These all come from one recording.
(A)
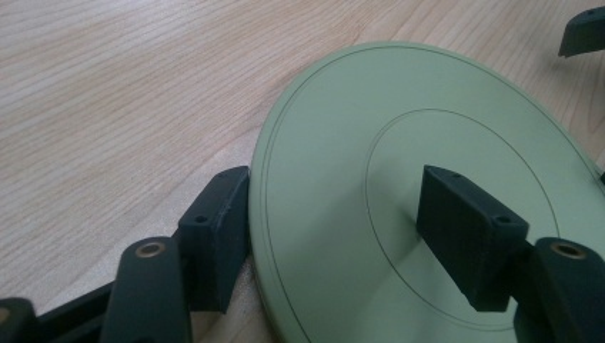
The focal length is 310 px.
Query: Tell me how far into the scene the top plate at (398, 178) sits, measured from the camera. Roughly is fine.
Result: 0.10 m
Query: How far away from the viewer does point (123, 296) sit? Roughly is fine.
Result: 0.05 m
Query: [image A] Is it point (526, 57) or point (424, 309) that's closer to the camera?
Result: point (424, 309)
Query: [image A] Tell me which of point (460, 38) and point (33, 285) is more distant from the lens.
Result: point (460, 38)
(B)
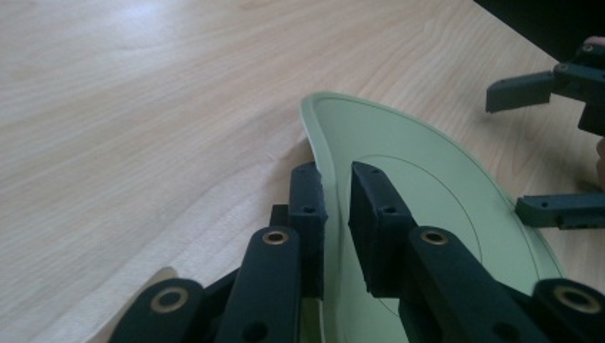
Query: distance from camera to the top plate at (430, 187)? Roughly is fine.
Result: 0.18 m
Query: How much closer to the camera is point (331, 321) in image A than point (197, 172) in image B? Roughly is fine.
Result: 0.07 m
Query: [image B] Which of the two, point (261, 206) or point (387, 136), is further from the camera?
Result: point (387, 136)
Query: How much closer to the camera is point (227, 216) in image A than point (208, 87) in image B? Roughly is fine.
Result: 0.11 m
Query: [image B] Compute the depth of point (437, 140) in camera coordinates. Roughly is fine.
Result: 0.19 m
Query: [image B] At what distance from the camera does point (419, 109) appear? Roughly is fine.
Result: 0.23 m
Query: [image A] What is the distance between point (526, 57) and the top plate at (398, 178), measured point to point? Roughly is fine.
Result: 0.16 m
